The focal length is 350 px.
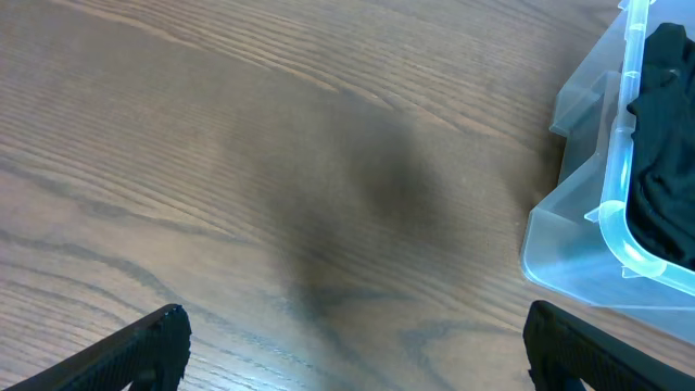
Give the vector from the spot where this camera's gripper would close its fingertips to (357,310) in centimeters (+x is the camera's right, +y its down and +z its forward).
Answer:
(0.7, 6.2, 20.1)

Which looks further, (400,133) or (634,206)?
(400,133)

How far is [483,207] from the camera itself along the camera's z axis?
1.120ft

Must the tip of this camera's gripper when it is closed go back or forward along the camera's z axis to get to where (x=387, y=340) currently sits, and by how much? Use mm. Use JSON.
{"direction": "forward", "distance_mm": 194}

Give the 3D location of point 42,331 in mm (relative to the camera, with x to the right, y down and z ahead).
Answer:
(-237, 104, 269)

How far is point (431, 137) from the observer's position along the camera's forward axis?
0.366m

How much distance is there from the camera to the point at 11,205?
30.1 centimetres

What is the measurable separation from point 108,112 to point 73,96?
0.041 metres

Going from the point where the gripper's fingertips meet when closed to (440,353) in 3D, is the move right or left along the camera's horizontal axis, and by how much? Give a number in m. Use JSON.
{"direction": "right", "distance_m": 0.075}

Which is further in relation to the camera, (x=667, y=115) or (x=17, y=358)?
(x=17, y=358)

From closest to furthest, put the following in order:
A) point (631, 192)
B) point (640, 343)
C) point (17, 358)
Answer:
point (631, 192) → point (17, 358) → point (640, 343)

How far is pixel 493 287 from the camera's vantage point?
0.314 meters

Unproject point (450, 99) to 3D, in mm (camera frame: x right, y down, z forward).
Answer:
(109, -106, 386)

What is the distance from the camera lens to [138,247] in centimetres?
29.9

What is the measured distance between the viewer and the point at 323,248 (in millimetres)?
313

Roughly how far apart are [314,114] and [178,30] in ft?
0.605

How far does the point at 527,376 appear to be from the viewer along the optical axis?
289mm

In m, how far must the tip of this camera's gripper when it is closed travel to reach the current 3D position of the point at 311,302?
0.210

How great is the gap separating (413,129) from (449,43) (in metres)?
0.133

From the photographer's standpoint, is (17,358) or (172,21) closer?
(17,358)

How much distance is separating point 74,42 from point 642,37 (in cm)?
51.7

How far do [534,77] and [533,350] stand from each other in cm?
40.1

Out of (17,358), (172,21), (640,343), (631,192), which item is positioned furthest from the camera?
(172,21)

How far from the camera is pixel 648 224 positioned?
22.4 centimetres

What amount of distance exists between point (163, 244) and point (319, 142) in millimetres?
169

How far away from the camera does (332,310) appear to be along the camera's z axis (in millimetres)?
294

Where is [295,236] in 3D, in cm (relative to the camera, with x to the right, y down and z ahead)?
(-4.9, 3.6, 31.5)
